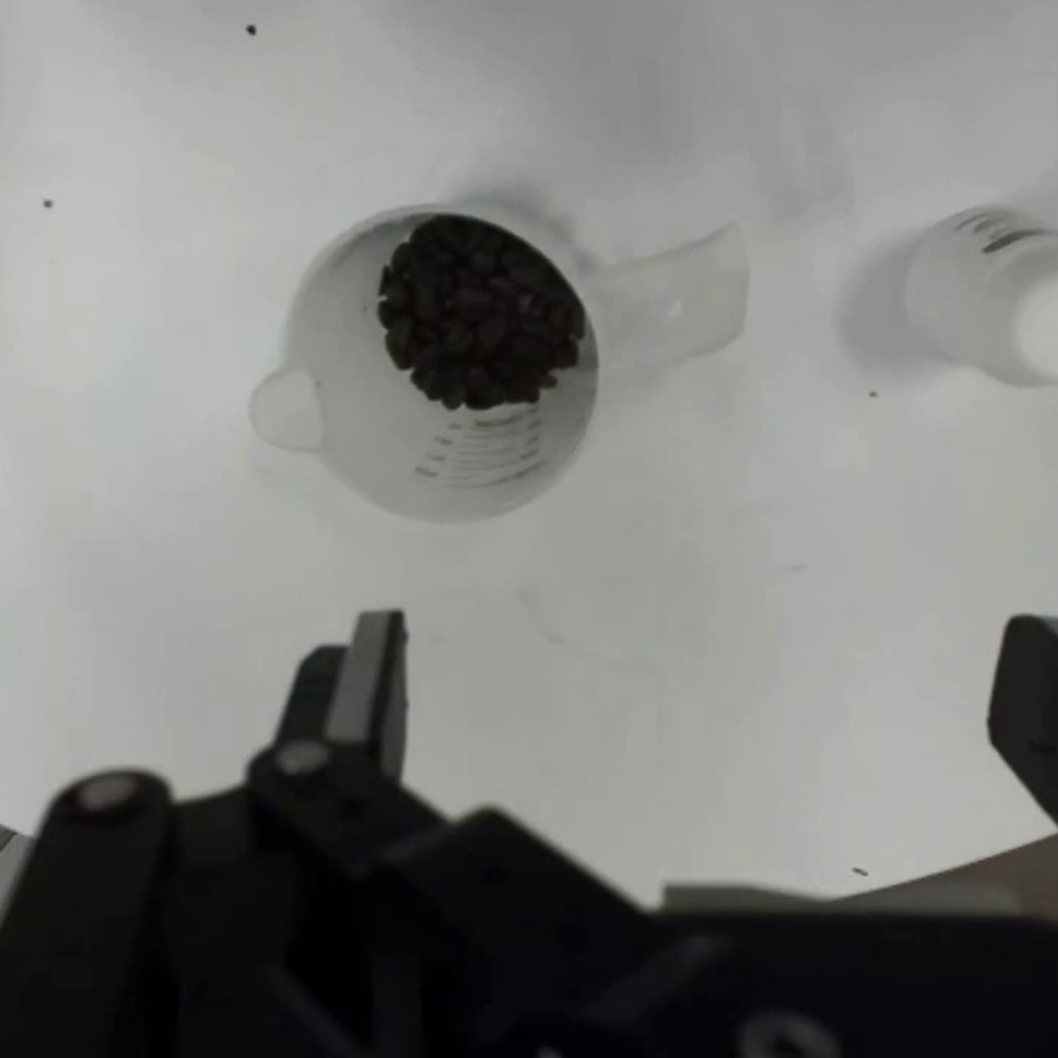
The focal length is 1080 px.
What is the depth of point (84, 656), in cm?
42.4
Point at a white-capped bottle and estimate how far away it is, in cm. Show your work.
Pixel: (1001, 301)
Edge pixels: (986, 373), (1039, 220)
Apparent size = sqrt((1039 - 986)**2 + (373 - 220)**2) = 162 px
Real size ~ 4.1 cm
Depth = focal length * real size / apparent size = 1080 * 4.1 / 162 = 27.3 cm
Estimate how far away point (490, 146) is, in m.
0.331
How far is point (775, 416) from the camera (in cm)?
34.6
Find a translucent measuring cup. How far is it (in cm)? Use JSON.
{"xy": [419, 426], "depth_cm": 33.7}
